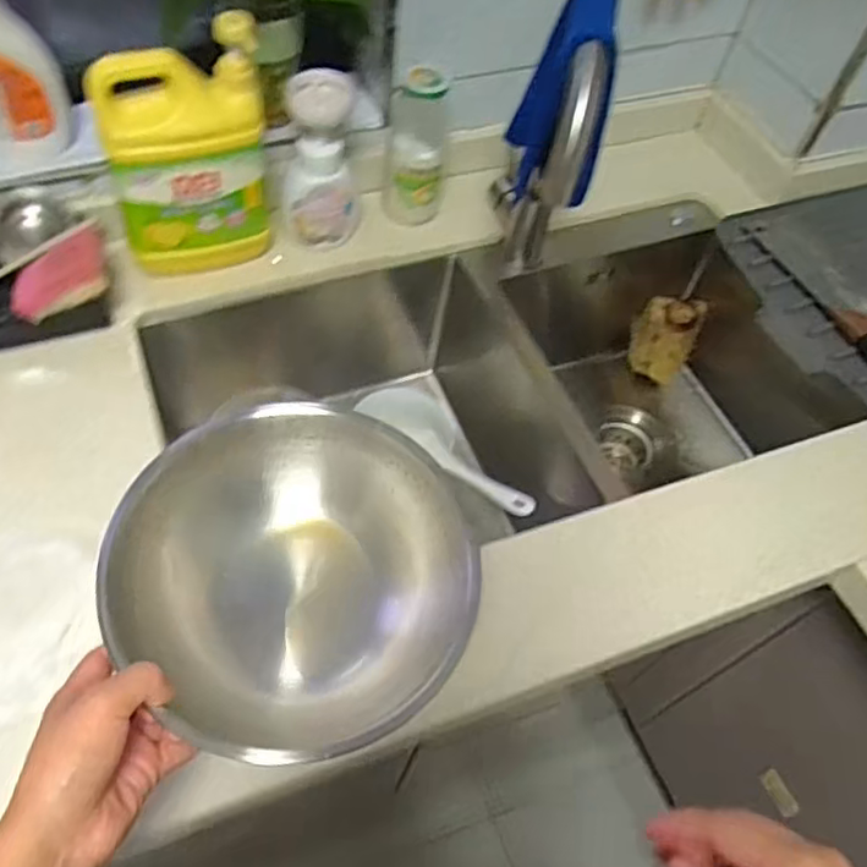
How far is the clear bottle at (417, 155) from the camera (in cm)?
81.1
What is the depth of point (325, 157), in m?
0.750
